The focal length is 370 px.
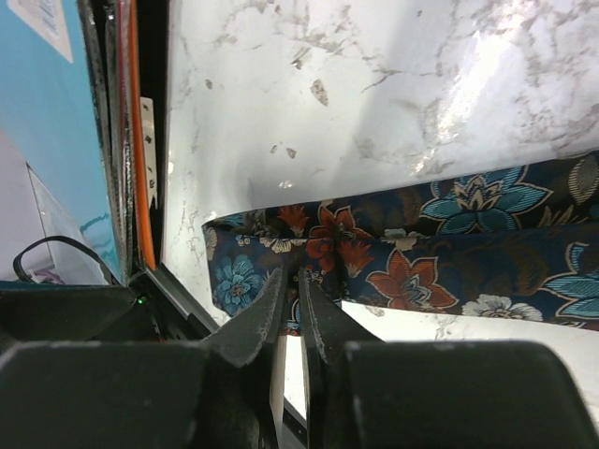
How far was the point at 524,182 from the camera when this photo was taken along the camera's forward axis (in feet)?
0.361

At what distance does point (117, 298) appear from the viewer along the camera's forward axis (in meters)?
0.198

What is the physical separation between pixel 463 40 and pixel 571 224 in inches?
2.49

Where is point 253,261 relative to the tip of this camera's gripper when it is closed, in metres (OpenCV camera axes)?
(-0.019, -0.004, 0.021)

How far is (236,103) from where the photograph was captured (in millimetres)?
189

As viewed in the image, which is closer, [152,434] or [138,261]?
[152,434]

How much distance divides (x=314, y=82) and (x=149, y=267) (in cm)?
27.1

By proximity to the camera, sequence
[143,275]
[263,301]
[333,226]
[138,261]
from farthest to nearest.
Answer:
[143,275] → [138,261] → [333,226] → [263,301]

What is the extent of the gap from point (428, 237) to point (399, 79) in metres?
0.058

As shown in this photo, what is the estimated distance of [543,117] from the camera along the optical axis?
106 mm

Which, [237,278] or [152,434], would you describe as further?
[237,278]

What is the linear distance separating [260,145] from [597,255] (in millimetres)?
144

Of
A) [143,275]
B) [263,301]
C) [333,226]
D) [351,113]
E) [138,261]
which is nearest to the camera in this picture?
[263,301]

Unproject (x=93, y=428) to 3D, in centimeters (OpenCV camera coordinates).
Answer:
(-1.7, 1.7, 3.0)

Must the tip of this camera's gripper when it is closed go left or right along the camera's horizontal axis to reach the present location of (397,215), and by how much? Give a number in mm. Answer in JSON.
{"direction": "right", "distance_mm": 41}

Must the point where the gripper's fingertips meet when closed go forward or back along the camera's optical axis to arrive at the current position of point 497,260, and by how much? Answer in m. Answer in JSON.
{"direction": "back", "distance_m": 0.034}

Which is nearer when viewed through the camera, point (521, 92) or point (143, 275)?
point (521, 92)

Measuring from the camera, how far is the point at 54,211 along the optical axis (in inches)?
19.38

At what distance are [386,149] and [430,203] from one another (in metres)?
0.028

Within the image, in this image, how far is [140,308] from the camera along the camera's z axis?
1.135ft

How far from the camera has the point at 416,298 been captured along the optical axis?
142 millimetres

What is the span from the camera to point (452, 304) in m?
0.132

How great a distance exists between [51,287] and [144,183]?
0.097m

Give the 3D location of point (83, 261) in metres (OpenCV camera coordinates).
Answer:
(-0.295, 0.050, 0.501)

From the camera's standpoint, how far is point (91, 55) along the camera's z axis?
18.3 centimetres

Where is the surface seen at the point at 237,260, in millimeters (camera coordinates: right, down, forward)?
(-29, 17, 176)

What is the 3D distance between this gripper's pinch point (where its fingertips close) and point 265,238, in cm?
2.5
